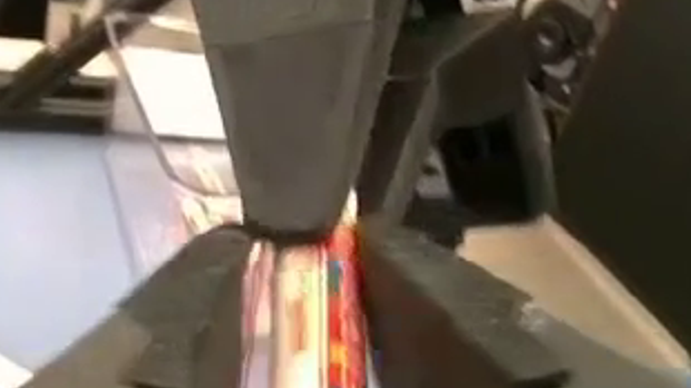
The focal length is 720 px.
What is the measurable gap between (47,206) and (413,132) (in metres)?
0.357

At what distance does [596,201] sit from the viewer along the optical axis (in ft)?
7.806

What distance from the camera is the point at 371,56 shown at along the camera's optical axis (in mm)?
114

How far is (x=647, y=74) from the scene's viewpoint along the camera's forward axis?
219.6cm

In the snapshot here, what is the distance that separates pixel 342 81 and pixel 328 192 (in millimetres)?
18

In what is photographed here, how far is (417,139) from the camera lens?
139 millimetres

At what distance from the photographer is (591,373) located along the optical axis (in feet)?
0.219

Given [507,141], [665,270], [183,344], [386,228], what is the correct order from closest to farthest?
1. [183,344]
2. [386,228]
3. [507,141]
4. [665,270]

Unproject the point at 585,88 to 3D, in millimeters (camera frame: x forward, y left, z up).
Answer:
(2406, -743, 340)

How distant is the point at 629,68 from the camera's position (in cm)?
225.2

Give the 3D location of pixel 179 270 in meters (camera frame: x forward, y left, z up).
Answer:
(0.083, 0.019, -0.009)

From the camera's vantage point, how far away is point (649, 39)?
218.3cm

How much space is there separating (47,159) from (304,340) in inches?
17.25

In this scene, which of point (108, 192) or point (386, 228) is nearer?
point (386, 228)

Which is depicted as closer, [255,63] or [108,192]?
[255,63]

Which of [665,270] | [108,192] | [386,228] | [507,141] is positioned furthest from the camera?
[665,270]

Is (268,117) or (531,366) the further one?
(268,117)

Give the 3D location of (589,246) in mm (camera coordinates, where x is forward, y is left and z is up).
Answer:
(2409, -742, -155)

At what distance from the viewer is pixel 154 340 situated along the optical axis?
0.067 meters

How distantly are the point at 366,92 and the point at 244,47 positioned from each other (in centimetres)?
2.3

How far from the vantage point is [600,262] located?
2.362m

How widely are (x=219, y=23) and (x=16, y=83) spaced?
1.407 feet
